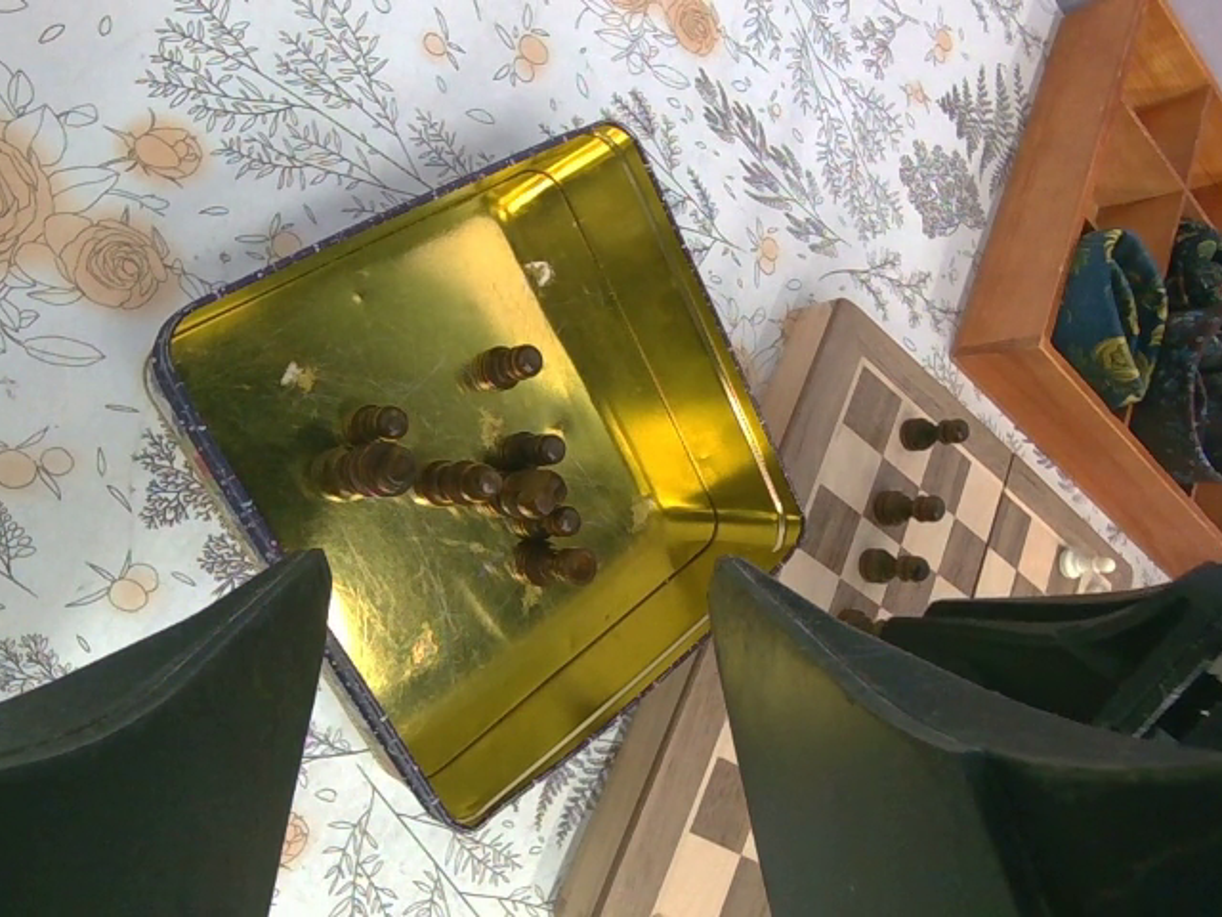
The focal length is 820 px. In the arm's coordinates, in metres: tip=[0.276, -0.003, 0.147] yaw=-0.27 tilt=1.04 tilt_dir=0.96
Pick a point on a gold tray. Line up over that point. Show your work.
Gold tray: at (487, 667)
Where the gripper would land: (321, 551)
Offset right in the image ≈ 0.059 m
Offset up in the image ≈ -0.042 m
Image right, in the arm's axes = (cos(yaw), sin(yaw)) = (cos(-0.27), sin(-0.27)) = (0.964, -0.267)
Image up, in the arm's axes = (-sin(yaw), cos(yaw)) = (0.267, 0.964)
Move = offset right × image right + offset up × image up = 0.059 × (0.964, -0.267) + (-0.042) × (0.267, 0.964) = (0.046, -0.056) m
New position = tip + move = (0.276, -0.003) + (0.046, -0.056) = (0.322, -0.059) m
Distance to move = √(0.046² + (-0.056)²) = 0.072 m
Lined up before moving (within 0.02 m)? 0.072 ≥ 0.02, so no
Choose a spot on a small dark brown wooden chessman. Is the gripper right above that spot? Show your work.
Small dark brown wooden chessman: at (883, 568)
Where the gripper would land: (321, 551)
Offset right in the image ≈ 0.242 m
Offset up in the image ≈ -0.010 m
Image right, in the arm's axes = (cos(yaw), sin(yaw)) = (cos(-0.27), sin(-0.27)) = (0.964, -0.267)
Image up, in the arm's axes = (-sin(yaw), cos(yaw)) = (0.267, 0.964)
Move = offset right × image right + offset up × image up = 0.242 × (0.964, -0.267) + (-0.010) × (0.267, 0.964) = (0.231, -0.074) m
New position = tip + move = (0.276, -0.003) + (0.231, -0.074) = (0.507, -0.077) m
Distance to move = √(0.231² + (-0.074)²) = 0.243 m
Lined up (within 0.02 m)? 0.243 ≥ 0.02, so no
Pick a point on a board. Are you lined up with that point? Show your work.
Board: at (674, 868)
Where the gripper would land: (321, 551)
Offset right in the image ≈ 0.129 m
Offset up in the image ≈ -0.120 m
Image right, in the arm's axes = (cos(yaw), sin(yaw)) = (cos(-0.27), sin(-0.27)) = (0.964, -0.267)
Image up, in the arm's axes = (-sin(yaw), cos(yaw)) = (0.267, 0.964)
Move = offset right × image right + offset up × image up = 0.129 × (0.964, -0.267) + (-0.120) × (0.267, 0.964) = (0.092, -0.150) m
New position = tip + move = (0.276, -0.003) + (0.092, -0.150) = (0.368, -0.153) m
Distance to move = √(0.092² + (-0.150)²) = 0.176 m
Lined up (within 0.02 m)? 0.176 ≥ 0.02, so no
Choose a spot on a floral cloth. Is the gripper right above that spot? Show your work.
Floral cloth: at (1112, 310)
Where the gripper would land: (321, 551)
Offset right in the image ≈ 0.363 m
Offset up in the image ≈ 0.113 m
Image right, in the arm's axes = (cos(yaw), sin(yaw)) = (cos(-0.27), sin(-0.27)) = (0.964, -0.267)
Image up, in the arm's axes = (-sin(yaw), cos(yaw)) = (0.267, 0.964)
Move = offset right × image right + offset up × image up = 0.363 × (0.964, -0.267) + 0.113 × (0.267, 0.964) = (0.380, 0.012) m
New position = tip + move = (0.276, -0.003) + (0.380, 0.012) = (0.656, 0.009) m
Distance to move = √(0.380² + 0.012²) = 0.380 m
Lined up (within 0.02 m)? 0.380 ≥ 0.02, so no
